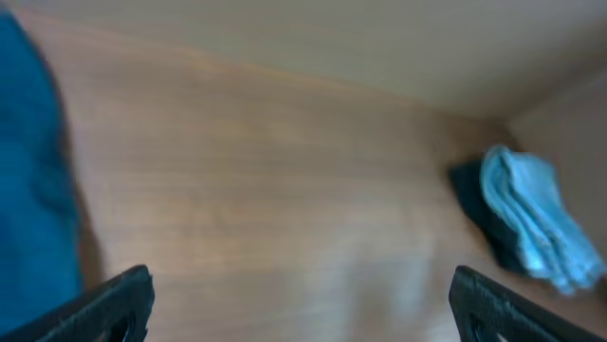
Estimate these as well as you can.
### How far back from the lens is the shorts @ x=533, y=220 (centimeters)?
About 58.3 centimeters.

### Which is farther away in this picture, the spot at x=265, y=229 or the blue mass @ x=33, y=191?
The spot at x=265, y=229 is the more distant one.

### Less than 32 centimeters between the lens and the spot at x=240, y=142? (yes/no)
no

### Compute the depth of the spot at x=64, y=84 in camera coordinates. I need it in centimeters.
The depth is 40.3 centimeters.

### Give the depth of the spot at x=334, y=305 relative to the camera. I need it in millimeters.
The spot at x=334, y=305 sits about 408 millimeters away.

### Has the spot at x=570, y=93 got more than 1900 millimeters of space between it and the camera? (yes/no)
no

